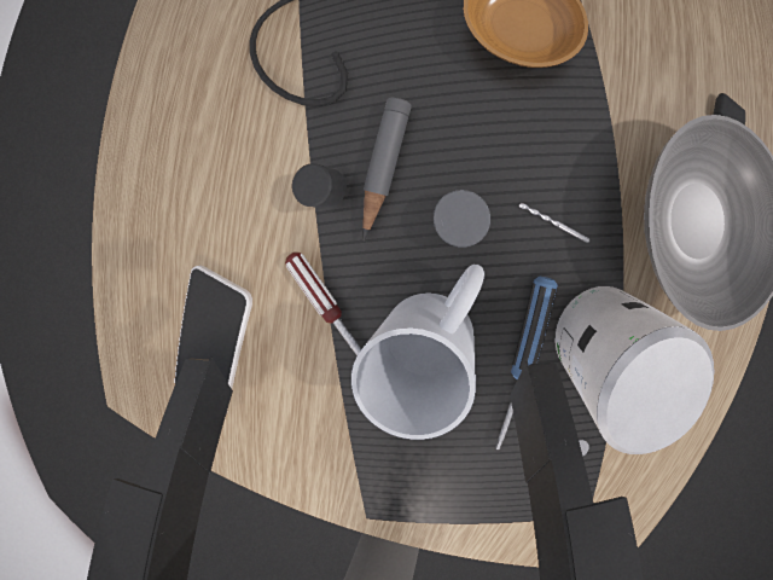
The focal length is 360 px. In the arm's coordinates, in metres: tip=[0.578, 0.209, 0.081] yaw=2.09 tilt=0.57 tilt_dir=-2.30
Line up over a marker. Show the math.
Marker: pixel (384, 158)
Where the gripper would land: (421, 291)
Offset right in the picture ≈ -0.024 m
Offset up in the picture ≈ 0.095 m
Picture right, in the arm's axes = (cos(yaw), sin(yaw)) = (cos(2.09), sin(2.09)) = (-0.496, 0.868)
Picture up, in the arm's axes = (-sin(yaw), cos(yaw)) = (-0.868, -0.496)
Move = offset right × picture right + offset up × picture up = -0.024 × (-0.496, 0.868) + 0.095 × (-0.868, -0.496) = (-0.071, -0.068) m
Target = tip + move = (0.578, 0.209) + (-0.071, -0.068) = (0.507, 0.141) m
Distance to move = √((-0.071)² + (-0.068)²) = 0.098 m
Lined up before moving (within 0.02 m)? 0.098 ≥ 0.02, so no
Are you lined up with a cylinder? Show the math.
Cylinder: pixel (461, 218)
Where the gripper would land: (421, 291)
Offset right in the picture ≈ 0.029 m
Offset up in the picture ≈ 0.055 m
Picture right, in the arm's axes = (cos(yaw), sin(yaw)) = (cos(2.09), sin(2.09)) = (-0.496, 0.868)
Picture up, in the arm's axes = (-sin(yaw), cos(yaw)) = (-0.868, -0.496)
Move = offset right × picture right + offset up × picture up = 0.029 × (-0.496, 0.868) + 0.055 × (-0.868, -0.496) = (-0.062, -0.002) m
Target = tip + move = (0.578, 0.209) + (-0.062, -0.002) = (0.516, 0.207) m
Distance to move = √((-0.062)² + (-0.002)²) = 0.062 m
Lined up (within 0.02 m)? 0.062 ≥ 0.02, so no
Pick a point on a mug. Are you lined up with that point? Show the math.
Mug: pixel (419, 366)
Where the gripper would land: (421, 291)
Offset right in the picture ≈ 0.001 m
Offset up in the picture ≈ -0.059 m
Picture right, in the arm's axes = (cos(yaw), sin(yaw)) = (cos(2.09), sin(2.09)) = (-0.496, 0.868)
Picture up, in the arm's axes = (-sin(yaw), cos(yaw)) = (-0.868, -0.496)
Move = offset right × picture right + offset up × picture up = 0.001 × (-0.496, 0.868) + (-0.059) × (-0.868, -0.496) = (0.051, 0.030) m
Target = tip + move = (0.578, 0.209) + (0.051, 0.030) = (0.629, 0.239) m
Distance to move = √(0.051² + 0.030²) = 0.059 m
Lined up (within 0.02 m)? 0.059 ≥ 0.02, so no
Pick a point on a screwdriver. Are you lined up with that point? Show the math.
Screwdriver: pixel (319, 295)
Where the gripper would land: (421, 291)
Offset right in the picture ≈ -0.075 m
Offset up in the picture ≈ -0.004 m
Picture right, in the arm's axes = (cos(yaw), sin(yaw)) = (cos(2.09), sin(2.09)) = (-0.496, 0.868)
Picture up, in the arm's axes = (-sin(yaw), cos(yaw)) = (-0.868, -0.496)
Move = offset right × picture right + offset up × picture up = -0.075 × (-0.496, 0.868) + (-0.004) × (-0.868, -0.496) = (0.041, -0.063) m
Target = tip + move = (0.578, 0.209) + (0.041, -0.063) = (0.619, 0.146) m
Distance to move = √(0.041² + (-0.063)²) = 0.075 m
Lined up (within 0.02 m)? 0.075 ≥ 0.02, so no
